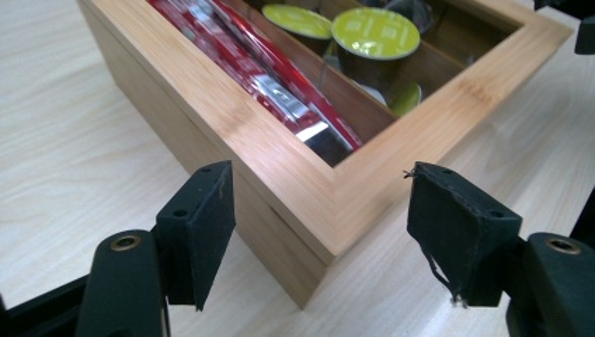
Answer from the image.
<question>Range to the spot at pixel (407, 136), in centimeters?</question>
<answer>It's roughly 12.8 cm from the lens.</answer>
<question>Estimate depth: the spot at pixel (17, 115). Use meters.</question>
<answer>Roughly 0.222 m.</answer>
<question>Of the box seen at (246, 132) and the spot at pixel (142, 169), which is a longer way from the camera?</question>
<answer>The spot at pixel (142, 169) is farther.</answer>
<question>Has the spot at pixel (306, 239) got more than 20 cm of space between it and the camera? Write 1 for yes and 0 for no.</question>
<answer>0</answer>
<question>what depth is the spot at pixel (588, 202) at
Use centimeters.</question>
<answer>Close to 23.5 cm.</answer>
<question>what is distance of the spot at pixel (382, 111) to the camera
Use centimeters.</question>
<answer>Close to 15.5 cm.</answer>
